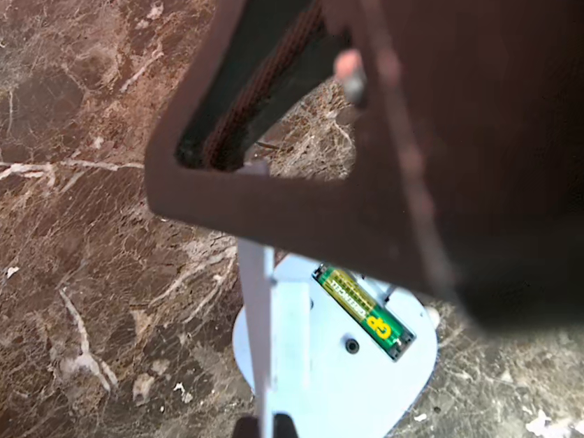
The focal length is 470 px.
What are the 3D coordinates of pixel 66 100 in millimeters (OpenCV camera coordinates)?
(-175, -86, 345)

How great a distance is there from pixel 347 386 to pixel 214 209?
0.18 m

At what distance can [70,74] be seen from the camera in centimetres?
35.1

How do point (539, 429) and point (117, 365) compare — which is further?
point (117, 365)

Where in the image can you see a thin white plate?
(262, 318)

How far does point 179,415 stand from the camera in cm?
28.1

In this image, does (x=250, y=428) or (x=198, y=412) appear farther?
(x=198, y=412)

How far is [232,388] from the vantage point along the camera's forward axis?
28.1 cm

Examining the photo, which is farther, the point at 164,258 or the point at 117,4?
the point at 117,4

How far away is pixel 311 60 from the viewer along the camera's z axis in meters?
0.09

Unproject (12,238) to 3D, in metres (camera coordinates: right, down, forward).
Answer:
(-0.197, 0.012, 0.321)

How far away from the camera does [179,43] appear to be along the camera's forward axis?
1.132 feet

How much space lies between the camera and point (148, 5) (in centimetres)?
35.8

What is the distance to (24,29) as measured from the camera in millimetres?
367

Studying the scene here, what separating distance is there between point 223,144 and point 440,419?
0.22m

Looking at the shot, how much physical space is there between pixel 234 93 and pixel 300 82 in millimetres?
14

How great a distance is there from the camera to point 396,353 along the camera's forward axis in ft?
0.79

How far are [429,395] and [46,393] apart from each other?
228 millimetres
